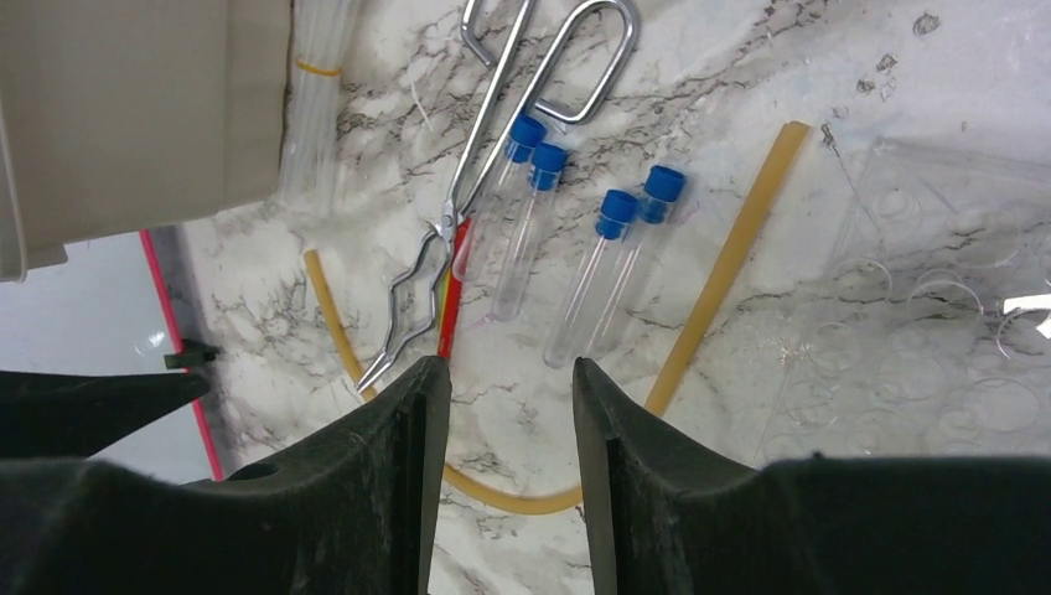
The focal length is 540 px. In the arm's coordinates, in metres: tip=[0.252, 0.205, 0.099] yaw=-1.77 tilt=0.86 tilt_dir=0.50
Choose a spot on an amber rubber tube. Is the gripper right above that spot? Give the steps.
Amber rubber tube: pixel (523, 505)
Going straight down, the gripper lands at: (644, 304)
Gap right in the picture ≈ -0.065 m
Gap up in the picture ≈ -0.120 m
Picture right, in the arm's axes = (cos(yaw), sin(yaw)) = (cos(-1.77), sin(-1.77)) = (-0.198, -0.980)
Picture up, in the arm's axes = (-sin(yaw), cos(yaw)) = (0.980, -0.198)
Move = gap right × picture right + gap up × picture up = -0.065 × (-0.198, -0.980) + (-0.120) × (0.980, -0.198) = (-0.105, 0.087) m
Goal = tip + move = (0.252, 0.205) + (-0.105, 0.087) = (0.147, 0.292) m
Length of the move = √((-0.105)² + 0.087²) = 0.136 m
Lined up (within 0.02 m)? 0.136 ≥ 0.02, so no
